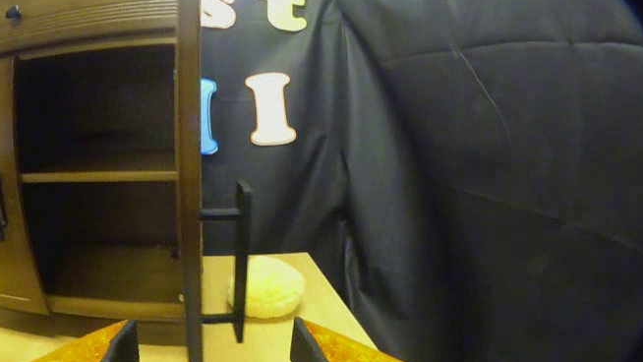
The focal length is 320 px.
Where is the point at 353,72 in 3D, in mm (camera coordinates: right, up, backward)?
(161, 506, -1253)

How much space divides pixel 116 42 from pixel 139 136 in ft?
1.21

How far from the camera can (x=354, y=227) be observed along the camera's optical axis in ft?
4.30

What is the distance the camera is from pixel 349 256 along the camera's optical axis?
4.365 feet

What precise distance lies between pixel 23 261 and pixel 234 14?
1.24 metres

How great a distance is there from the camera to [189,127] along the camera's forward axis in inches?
5.25

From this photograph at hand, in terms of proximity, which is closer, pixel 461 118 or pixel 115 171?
pixel 115 171

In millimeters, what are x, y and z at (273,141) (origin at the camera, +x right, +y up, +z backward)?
(-186, 180, -1238)

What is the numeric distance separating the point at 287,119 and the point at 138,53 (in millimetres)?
880

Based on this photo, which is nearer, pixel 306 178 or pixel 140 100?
pixel 140 100

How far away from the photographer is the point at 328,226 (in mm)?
1398

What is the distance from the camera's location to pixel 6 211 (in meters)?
0.29

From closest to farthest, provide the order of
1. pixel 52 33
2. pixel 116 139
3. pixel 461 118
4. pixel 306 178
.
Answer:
1. pixel 52 33
2. pixel 116 139
3. pixel 461 118
4. pixel 306 178

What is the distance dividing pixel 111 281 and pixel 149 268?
0.356 ft

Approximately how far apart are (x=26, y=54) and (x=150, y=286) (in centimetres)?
55.0

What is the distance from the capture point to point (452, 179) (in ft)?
3.23

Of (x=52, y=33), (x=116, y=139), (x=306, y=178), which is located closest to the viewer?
(x=52, y=33)

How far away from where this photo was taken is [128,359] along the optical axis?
0.10 m

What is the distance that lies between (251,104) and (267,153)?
23.1 centimetres

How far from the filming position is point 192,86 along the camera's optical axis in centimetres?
13.0

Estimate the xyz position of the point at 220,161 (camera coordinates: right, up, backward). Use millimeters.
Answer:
(-381, 85, -1151)

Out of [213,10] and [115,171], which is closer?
[115,171]

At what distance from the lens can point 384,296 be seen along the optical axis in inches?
45.26
